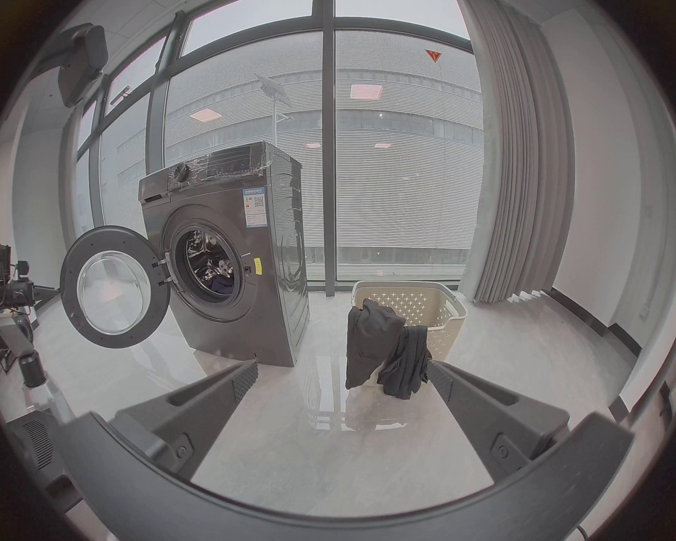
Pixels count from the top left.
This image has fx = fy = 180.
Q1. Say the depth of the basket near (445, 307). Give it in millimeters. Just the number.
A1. 653

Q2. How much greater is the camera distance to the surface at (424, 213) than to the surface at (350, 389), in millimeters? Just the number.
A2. 526

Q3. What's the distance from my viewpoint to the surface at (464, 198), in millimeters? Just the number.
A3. 1087

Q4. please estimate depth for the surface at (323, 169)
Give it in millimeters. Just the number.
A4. 992

